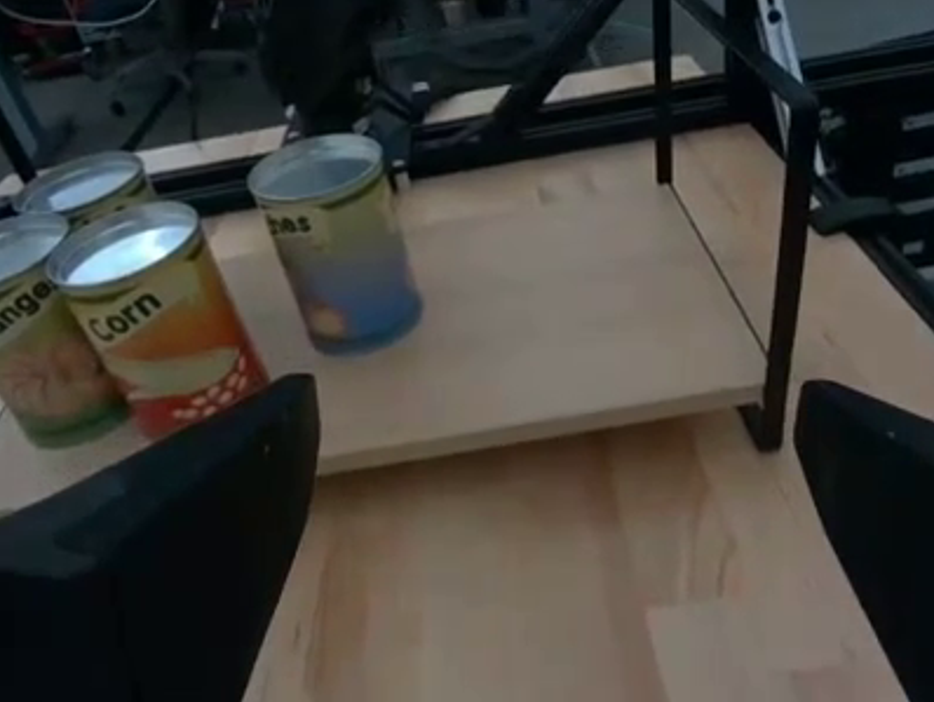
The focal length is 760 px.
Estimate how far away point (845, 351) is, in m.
0.421
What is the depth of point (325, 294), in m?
0.384
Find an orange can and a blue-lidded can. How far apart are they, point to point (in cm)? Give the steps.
Orange can: pixel (134, 271), depth ≈ 32.0 cm
Blue-lidded can: pixel (317, 184), depth ≈ 37.2 cm
Offset in the image plane ≈ 7.8 cm
Depth offset = 37.2 - 32.0 = 5.2 cm
Distance = √(offset in the image plane² + depth offset²) = √(7.8² + 5.2²) = 9.4 cm
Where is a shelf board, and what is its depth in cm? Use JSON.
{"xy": [583, 336], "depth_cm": 39.2}
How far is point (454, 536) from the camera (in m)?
0.358
